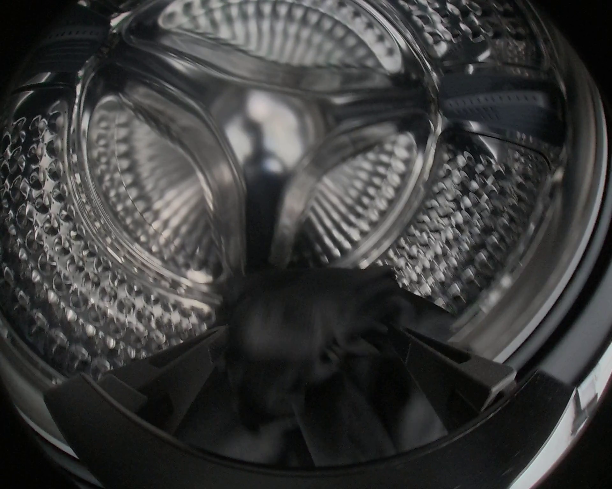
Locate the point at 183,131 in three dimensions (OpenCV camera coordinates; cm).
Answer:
(-11.3, -10.5, 11.3)

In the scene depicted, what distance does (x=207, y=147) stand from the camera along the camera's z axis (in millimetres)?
125

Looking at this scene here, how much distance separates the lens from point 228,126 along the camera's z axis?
0.119m

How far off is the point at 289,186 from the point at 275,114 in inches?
2.83

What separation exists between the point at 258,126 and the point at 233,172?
49 millimetres

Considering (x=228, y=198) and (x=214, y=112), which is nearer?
(x=214, y=112)

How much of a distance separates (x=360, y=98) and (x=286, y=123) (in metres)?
0.086

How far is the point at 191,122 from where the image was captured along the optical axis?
0.359 ft

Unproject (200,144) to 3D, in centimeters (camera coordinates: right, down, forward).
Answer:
(-9.7, -9.3, 12.3)

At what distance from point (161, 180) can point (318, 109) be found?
0.172 m

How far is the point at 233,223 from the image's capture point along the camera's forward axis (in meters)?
0.171

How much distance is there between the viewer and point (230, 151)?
13.1 centimetres

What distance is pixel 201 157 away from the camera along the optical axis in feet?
0.428

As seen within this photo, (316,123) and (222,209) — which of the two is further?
(222,209)

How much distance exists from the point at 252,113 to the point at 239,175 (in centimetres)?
5.8

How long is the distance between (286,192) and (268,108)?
8.3 cm

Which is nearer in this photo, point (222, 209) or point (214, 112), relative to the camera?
point (214, 112)

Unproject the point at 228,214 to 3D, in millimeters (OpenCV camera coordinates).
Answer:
(-82, -32, 166)

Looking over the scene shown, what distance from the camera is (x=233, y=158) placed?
13.6 centimetres

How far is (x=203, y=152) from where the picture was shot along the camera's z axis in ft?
0.419

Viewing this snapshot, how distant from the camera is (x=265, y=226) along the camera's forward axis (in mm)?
177
